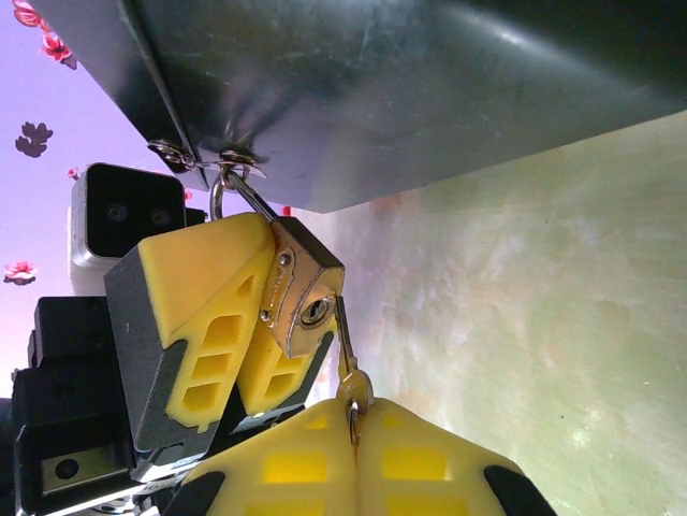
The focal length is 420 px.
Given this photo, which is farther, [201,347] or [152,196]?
[152,196]

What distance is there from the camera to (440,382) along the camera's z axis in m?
0.195

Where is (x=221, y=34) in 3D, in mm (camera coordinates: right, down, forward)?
(-20, -36, 68)

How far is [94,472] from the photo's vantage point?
128 millimetres

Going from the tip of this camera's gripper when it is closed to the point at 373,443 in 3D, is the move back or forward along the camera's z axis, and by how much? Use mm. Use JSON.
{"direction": "back", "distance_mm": 22}

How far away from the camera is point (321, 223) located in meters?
0.443

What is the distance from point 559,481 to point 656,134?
0.099 m

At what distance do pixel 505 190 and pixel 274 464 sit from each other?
4.63 inches

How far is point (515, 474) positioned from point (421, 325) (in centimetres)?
15.5

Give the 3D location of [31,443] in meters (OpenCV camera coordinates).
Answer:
(-0.094, 0.055, 0.124)

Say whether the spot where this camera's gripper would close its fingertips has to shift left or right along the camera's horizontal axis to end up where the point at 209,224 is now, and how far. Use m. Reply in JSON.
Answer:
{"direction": "left", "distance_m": 0.039}

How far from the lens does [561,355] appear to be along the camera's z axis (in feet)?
0.401

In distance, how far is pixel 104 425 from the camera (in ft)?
0.443

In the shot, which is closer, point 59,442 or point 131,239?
point 59,442

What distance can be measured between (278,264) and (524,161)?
0.289 feet

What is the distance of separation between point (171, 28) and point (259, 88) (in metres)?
0.021

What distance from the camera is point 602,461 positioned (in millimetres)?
109

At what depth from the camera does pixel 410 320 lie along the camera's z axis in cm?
22.7

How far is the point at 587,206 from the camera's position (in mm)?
112

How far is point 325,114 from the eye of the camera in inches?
3.68

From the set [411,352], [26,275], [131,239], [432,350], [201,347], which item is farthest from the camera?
[26,275]

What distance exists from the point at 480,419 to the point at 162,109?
15.3 cm

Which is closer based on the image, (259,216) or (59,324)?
(259,216)

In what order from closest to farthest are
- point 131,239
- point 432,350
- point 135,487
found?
point 135,487, point 131,239, point 432,350

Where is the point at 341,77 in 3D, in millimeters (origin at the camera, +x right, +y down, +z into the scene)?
(-1, -33, 76)

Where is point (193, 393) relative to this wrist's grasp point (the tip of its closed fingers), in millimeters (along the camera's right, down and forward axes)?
(-46, 2, 27)

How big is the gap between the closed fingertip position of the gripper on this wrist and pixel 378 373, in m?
0.191
